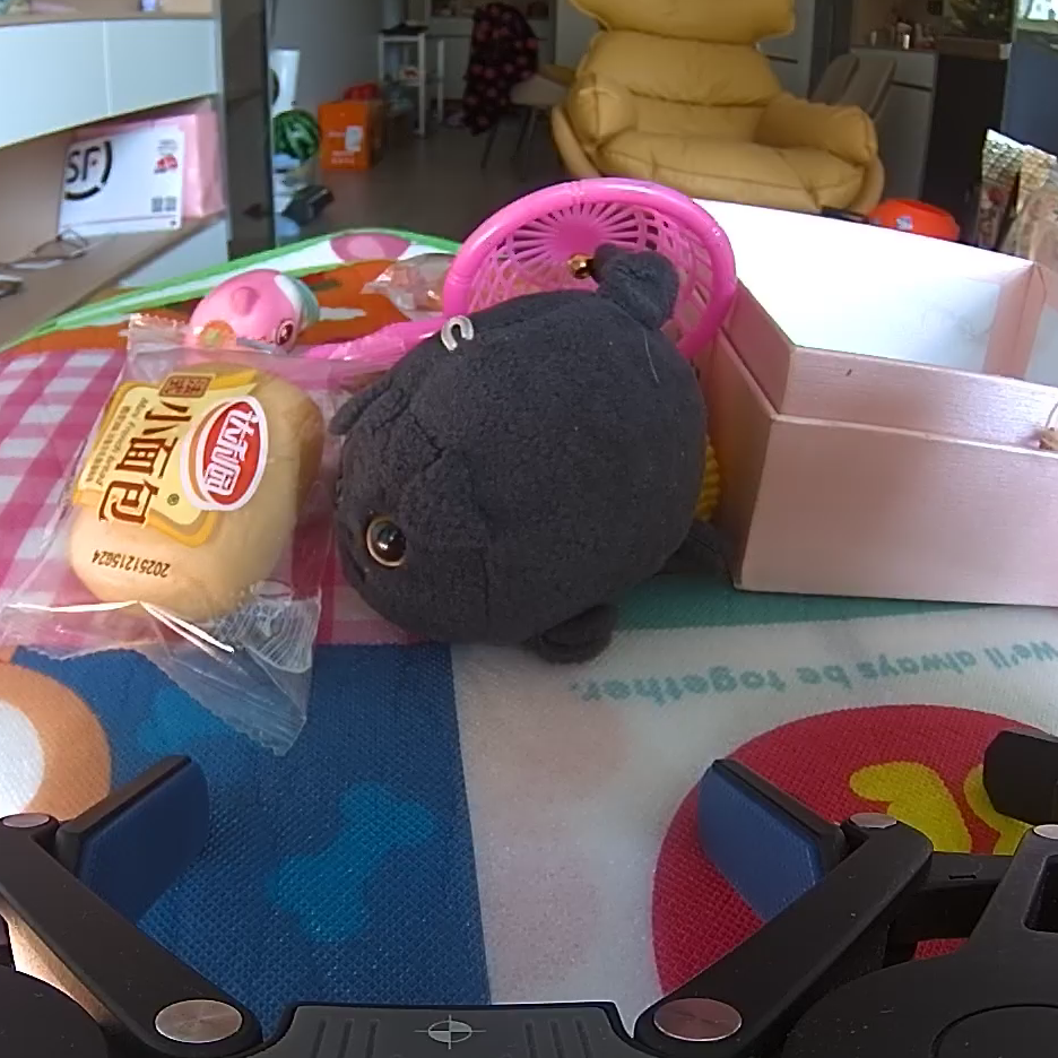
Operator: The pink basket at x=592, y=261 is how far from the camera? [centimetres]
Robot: Approx. 18.7 cm
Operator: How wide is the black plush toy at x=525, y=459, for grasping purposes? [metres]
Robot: Approx. 0.080 m
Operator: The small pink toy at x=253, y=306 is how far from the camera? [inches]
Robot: Approx. 10.7 in
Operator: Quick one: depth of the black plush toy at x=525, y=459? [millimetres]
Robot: Approx. 161 mm
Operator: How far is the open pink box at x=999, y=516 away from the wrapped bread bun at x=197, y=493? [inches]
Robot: Approx. 7.9 in
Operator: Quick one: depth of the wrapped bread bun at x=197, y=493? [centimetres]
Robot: Approx. 17.9 cm
